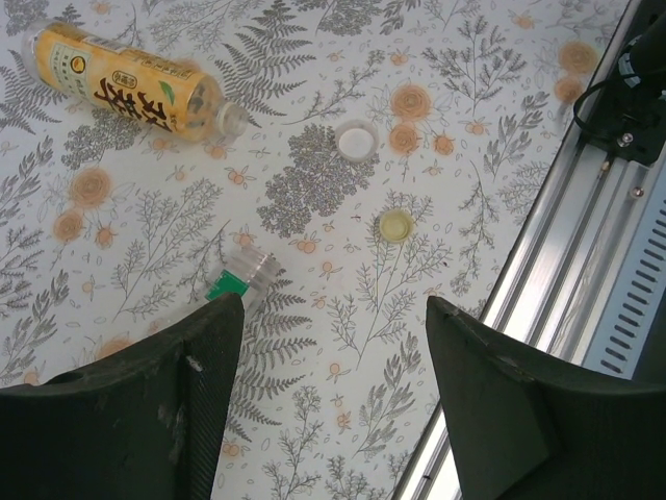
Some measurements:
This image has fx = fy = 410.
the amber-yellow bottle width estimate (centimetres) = 6.0
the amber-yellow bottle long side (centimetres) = 21.4
